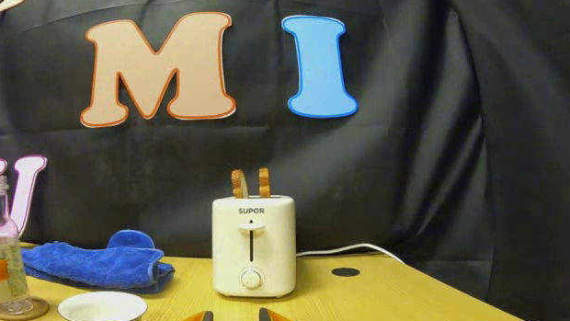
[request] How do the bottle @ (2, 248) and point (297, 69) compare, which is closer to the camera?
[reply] The bottle @ (2, 248), it seems.
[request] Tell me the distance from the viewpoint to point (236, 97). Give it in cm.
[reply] Looks like 67.1 cm.
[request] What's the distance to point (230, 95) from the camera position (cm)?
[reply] Point (230, 95) sits about 67.0 cm away.
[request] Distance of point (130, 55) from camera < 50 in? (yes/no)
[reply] Yes
